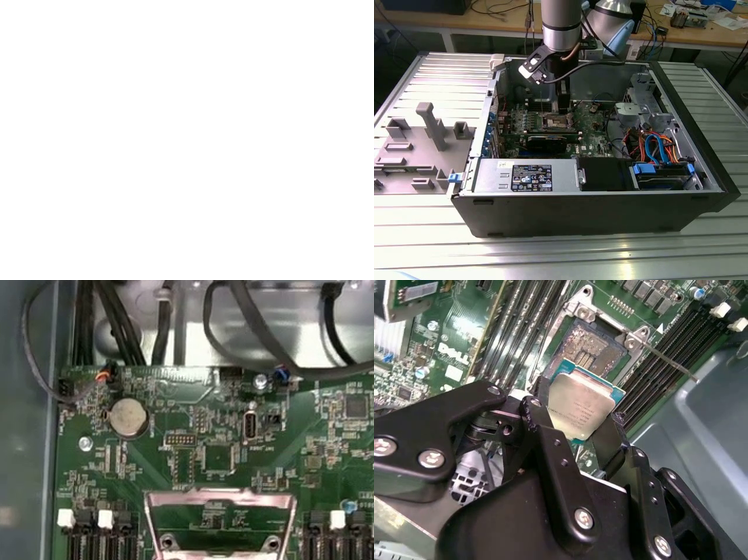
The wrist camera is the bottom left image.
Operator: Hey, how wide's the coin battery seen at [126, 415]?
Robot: 23 mm
